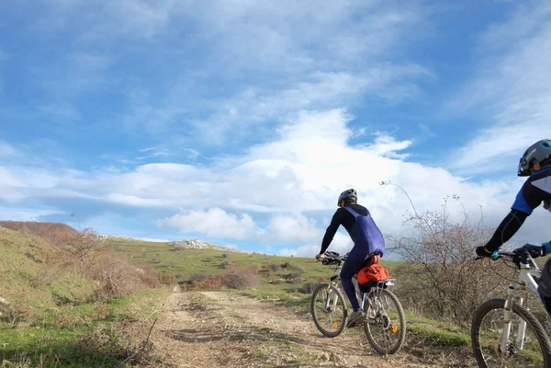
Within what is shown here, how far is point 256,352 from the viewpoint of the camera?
5.83m

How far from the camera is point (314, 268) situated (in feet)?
220

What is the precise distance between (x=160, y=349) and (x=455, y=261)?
8.16 m

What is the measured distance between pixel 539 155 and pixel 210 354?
5.30 meters

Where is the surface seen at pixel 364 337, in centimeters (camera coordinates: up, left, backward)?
(-275, -159, -705)

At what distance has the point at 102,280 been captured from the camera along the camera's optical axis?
18.7 m

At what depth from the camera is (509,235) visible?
12.6 ft

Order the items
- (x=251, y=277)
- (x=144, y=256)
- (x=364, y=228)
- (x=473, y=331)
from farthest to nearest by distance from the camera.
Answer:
(x=144, y=256)
(x=251, y=277)
(x=364, y=228)
(x=473, y=331)

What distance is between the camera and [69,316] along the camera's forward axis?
10047 mm

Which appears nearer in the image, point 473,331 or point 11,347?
point 473,331

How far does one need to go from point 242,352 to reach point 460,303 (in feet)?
23.5

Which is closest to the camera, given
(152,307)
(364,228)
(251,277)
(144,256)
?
(364,228)

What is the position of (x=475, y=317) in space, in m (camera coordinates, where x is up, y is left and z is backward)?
(-1.62, -2.42, -4.75)

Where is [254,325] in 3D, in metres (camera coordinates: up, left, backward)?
(-3.06, 0.45, -8.52)

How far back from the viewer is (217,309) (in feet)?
40.8

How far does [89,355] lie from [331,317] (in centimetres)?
418

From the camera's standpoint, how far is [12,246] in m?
20.5

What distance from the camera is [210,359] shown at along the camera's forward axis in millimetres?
6016

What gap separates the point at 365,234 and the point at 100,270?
776 inches

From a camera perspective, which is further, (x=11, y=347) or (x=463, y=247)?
(x=463, y=247)

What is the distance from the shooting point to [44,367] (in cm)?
553

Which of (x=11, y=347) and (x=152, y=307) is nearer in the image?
(x=11, y=347)

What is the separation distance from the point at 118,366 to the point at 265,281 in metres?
47.5
